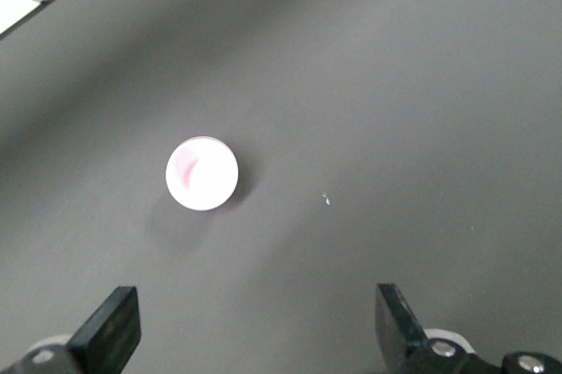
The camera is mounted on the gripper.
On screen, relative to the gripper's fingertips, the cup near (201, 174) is higher.
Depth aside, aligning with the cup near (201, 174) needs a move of 86 mm to the left and 17 mm up.
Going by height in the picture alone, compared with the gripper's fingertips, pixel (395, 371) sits lower.
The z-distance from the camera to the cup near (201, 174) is 471 mm.
